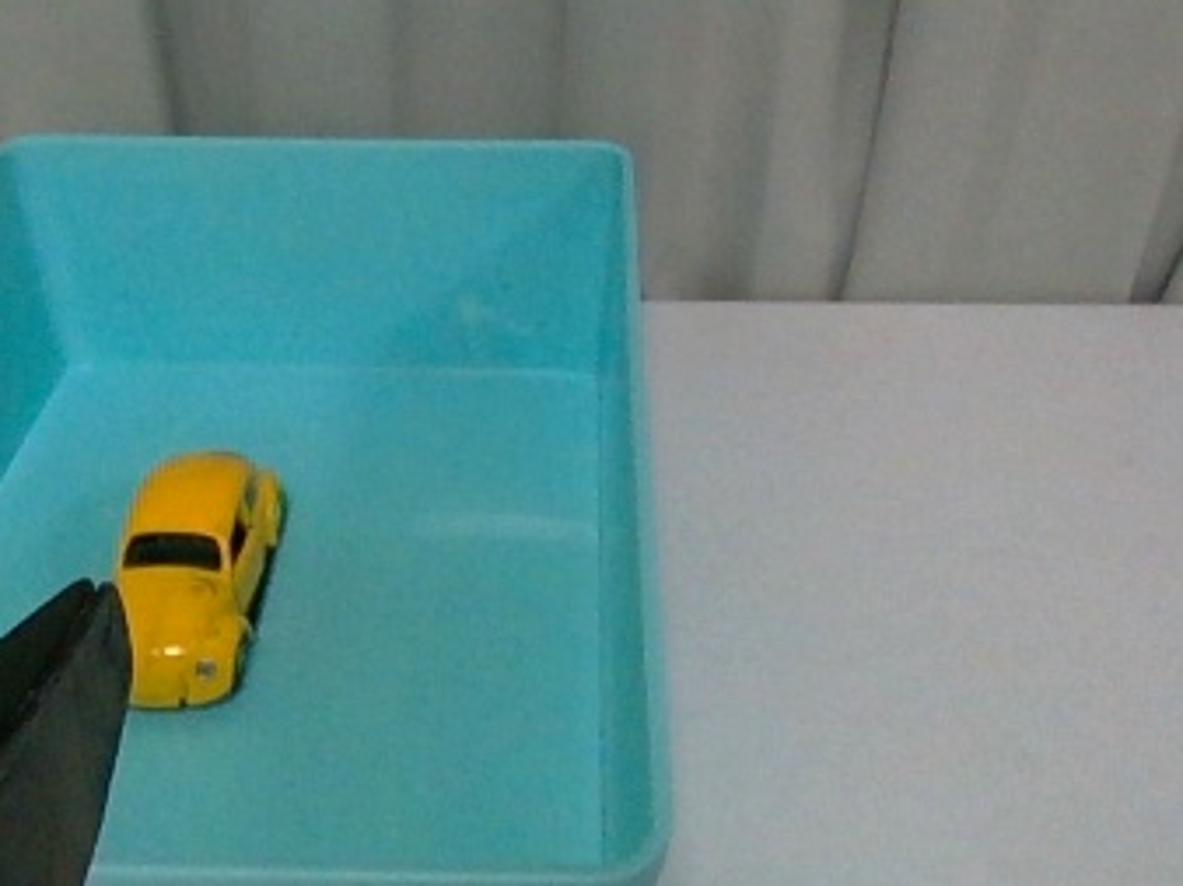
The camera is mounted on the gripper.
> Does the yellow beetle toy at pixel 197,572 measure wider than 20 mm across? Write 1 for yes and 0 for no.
1
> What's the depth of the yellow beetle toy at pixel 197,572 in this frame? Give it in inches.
15.8 in
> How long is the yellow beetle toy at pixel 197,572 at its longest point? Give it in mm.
79 mm
